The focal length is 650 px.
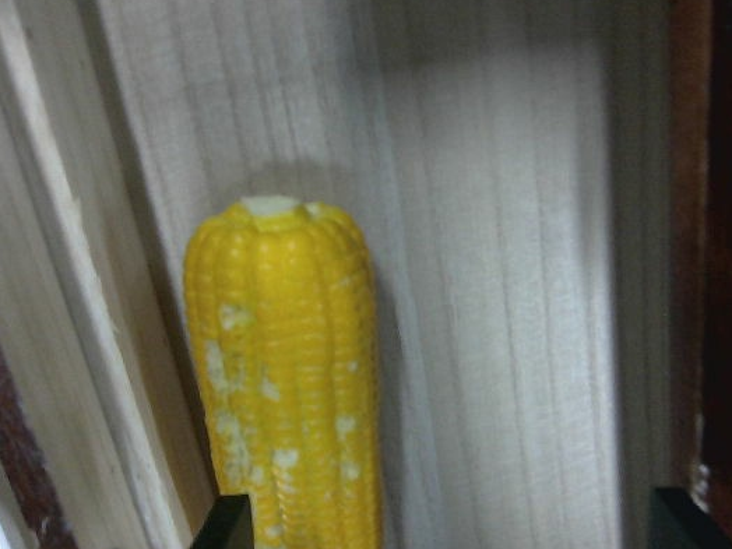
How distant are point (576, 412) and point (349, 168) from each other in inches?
4.54

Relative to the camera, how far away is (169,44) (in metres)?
0.179

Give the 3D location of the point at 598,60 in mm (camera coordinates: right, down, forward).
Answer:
(68, -63, 187)

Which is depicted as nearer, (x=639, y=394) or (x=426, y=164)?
(x=426, y=164)

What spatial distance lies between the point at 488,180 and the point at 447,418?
8.2 cm

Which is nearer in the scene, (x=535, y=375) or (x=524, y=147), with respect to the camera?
(x=524, y=147)

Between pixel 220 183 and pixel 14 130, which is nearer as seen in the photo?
pixel 14 130

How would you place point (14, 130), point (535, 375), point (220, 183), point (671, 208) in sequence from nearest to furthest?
point (671, 208) → point (14, 130) → point (220, 183) → point (535, 375)

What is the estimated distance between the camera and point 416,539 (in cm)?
23.6

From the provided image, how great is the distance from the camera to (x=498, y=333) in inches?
8.33

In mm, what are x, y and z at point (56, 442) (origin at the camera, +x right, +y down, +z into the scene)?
(-67, 36, 143)

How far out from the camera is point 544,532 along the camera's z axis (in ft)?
0.778

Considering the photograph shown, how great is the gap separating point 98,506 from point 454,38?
0.153 metres

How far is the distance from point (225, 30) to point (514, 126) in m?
0.087

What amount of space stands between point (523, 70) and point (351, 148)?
5.5 centimetres

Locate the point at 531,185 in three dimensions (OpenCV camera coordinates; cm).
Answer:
(5.1, -2.8, 19.8)

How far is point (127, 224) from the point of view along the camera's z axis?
185 mm

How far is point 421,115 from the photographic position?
0.621ft

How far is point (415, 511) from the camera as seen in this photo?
23.2 cm

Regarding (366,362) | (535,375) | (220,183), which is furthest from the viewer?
(535,375)

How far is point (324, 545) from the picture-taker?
0.177 meters

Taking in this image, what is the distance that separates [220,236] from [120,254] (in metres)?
0.037

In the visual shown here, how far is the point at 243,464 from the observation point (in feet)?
0.548
